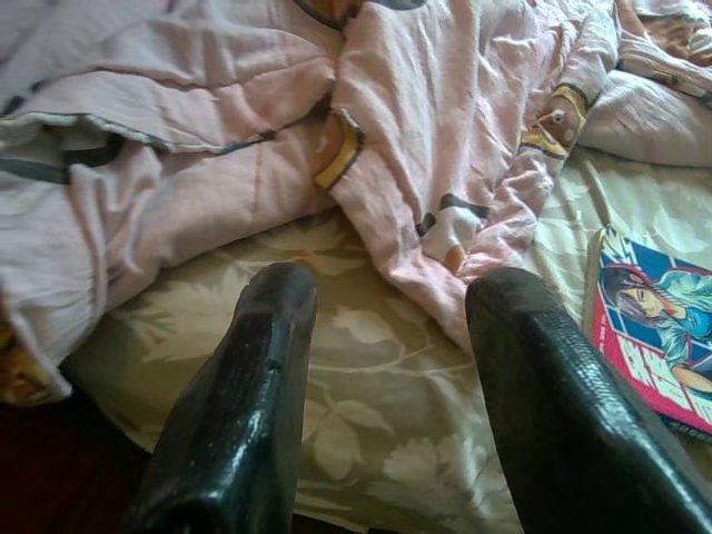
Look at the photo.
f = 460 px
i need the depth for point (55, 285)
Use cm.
24 centimeters

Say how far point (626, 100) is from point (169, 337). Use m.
0.47 meters

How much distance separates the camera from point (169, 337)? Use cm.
30 centimeters

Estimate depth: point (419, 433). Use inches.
12 inches

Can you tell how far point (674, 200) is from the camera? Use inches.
18 inches

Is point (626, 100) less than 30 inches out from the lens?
yes

